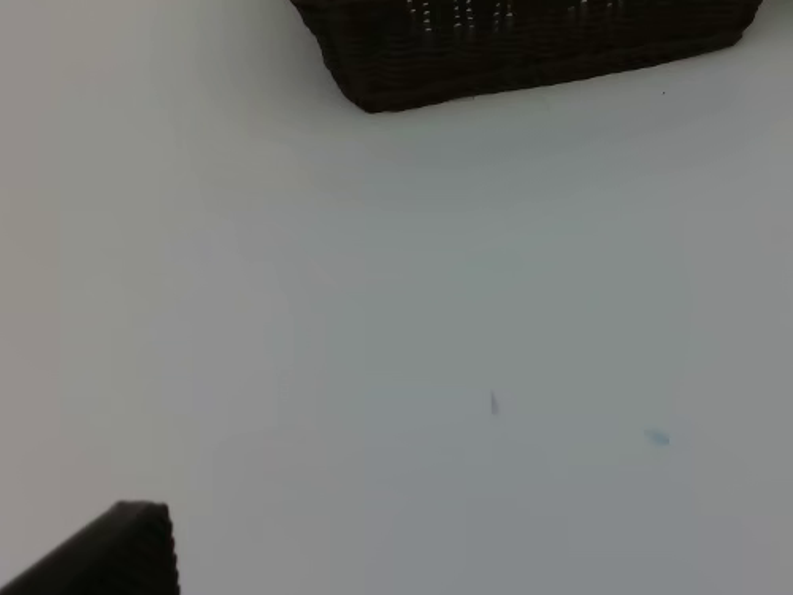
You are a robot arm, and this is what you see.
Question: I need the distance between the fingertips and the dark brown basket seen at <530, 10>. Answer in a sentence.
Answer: The fingertips are 41.1 cm from the dark brown basket seen at <530, 10>.

